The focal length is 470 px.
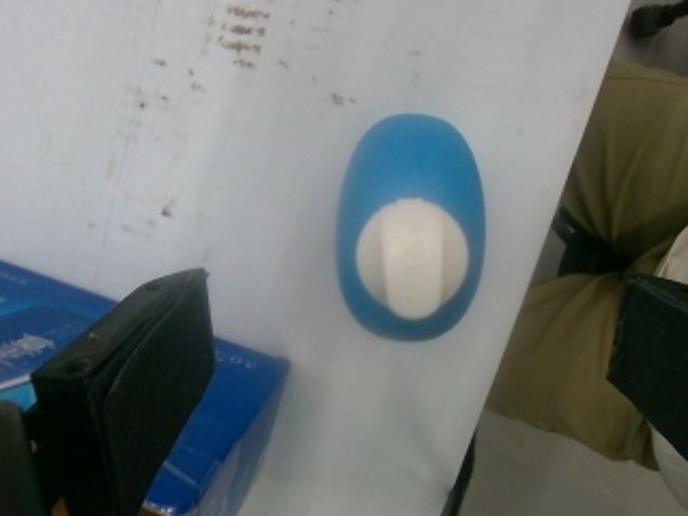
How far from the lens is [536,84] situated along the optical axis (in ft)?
0.99

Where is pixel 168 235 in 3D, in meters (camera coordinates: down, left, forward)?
(-0.016, 0.125, 0.340)

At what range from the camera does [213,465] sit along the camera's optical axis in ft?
0.68

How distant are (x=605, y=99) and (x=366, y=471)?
0.39 m

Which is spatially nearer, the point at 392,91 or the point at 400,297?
the point at 400,297

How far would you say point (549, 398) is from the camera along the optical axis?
445 mm

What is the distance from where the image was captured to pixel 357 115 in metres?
0.32

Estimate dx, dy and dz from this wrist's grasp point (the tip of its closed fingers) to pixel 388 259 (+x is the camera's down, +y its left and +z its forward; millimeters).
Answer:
(-7, 2, 16)

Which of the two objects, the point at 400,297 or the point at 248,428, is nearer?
the point at 400,297

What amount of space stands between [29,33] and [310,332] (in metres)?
0.29

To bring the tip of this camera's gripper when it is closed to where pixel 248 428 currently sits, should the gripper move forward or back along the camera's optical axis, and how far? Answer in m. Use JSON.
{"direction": "forward", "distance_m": 0.133}

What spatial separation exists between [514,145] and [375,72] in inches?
4.16

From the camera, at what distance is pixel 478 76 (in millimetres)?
305

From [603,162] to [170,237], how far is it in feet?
1.27

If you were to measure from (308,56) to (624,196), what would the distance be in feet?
1.06

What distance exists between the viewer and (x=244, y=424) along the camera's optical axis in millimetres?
246

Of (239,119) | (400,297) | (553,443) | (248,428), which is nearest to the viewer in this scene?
(400,297)

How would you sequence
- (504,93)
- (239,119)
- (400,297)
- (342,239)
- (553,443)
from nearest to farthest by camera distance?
(400,297), (342,239), (504,93), (239,119), (553,443)

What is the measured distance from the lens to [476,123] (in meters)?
0.31

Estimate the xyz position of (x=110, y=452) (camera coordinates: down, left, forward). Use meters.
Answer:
(0.027, 0.032, 0.065)

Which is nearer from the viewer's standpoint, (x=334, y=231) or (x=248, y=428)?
(x=248, y=428)

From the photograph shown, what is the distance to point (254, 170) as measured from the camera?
1.076ft

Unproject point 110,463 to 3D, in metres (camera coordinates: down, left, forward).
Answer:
(0.028, 0.032, 0.065)

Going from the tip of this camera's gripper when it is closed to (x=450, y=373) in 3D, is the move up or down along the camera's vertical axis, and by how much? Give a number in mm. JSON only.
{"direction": "down", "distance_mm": 74}

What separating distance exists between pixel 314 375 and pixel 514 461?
2.639ft

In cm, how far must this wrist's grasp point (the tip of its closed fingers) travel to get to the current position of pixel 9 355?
22.1

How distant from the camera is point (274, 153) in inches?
12.80
